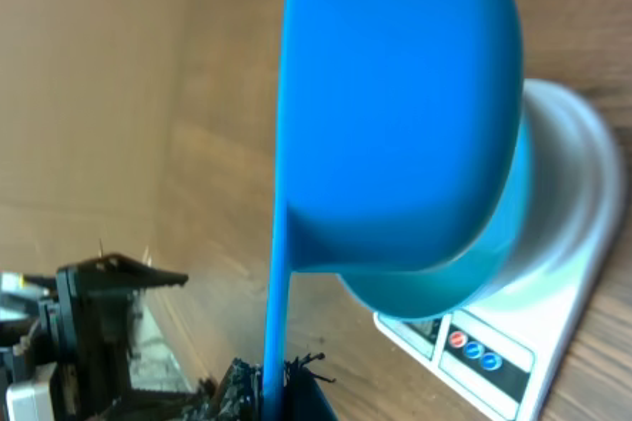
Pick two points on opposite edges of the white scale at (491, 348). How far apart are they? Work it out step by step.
Actual span: about 20.1 cm
Opposite edges: (447, 383), (608, 131)
Span in pixels = sqrt((608 - 447)^2 + (383 - 131)^2) = 299 px
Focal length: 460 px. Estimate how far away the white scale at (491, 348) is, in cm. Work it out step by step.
Distance = focal length * actual span / span in pixels = 460 * 20.1 / 299 = 30.9 cm
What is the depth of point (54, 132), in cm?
91.2
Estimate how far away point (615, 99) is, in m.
0.278
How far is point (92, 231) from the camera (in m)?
1.007
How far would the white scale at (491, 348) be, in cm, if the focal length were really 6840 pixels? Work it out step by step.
Distance = focal length * actual span / span in pixels = 6840 * 20.1 / 299 = 459.8 cm
